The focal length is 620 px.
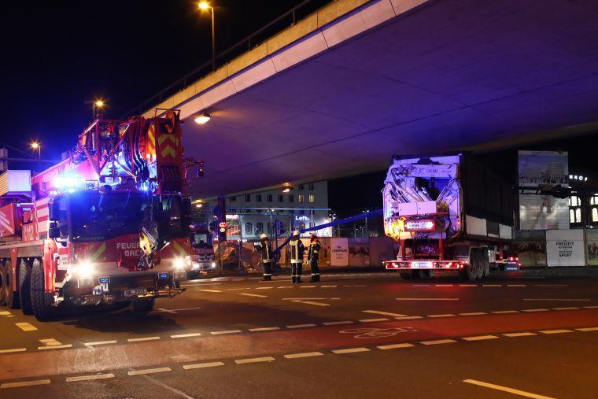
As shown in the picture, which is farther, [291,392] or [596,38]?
[596,38]

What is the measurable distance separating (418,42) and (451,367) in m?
11.6

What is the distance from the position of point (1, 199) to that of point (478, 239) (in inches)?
620

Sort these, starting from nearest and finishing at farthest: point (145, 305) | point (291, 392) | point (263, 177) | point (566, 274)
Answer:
point (291, 392) → point (145, 305) → point (566, 274) → point (263, 177)

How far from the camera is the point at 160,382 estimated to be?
6.93 meters

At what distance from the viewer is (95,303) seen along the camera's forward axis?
37.9ft

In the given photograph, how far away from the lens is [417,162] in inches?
845

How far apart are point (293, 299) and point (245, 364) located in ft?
27.1

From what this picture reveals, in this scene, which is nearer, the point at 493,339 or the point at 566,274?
the point at 493,339

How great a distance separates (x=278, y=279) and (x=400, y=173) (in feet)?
24.1

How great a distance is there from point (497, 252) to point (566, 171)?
2088 centimetres

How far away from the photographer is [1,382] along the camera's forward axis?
7.08 metres

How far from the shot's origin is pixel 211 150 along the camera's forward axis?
32.8 meters

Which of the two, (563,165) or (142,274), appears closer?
(142,274)

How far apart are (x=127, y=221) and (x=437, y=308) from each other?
6.72 meters

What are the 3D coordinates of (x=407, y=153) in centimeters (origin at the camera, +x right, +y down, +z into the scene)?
(550, -236, 3137)

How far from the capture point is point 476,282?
2105cm

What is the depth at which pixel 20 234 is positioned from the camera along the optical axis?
1442 cm

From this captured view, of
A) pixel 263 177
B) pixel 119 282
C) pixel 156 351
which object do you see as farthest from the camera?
pixel 263 177

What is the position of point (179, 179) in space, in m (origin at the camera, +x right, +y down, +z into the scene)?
(-2.31, -0.38, 11.95)

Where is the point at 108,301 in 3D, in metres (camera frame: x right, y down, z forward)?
(-3.54, 1.90, 11.49)

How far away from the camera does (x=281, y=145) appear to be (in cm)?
3094

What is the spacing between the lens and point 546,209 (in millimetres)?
42301
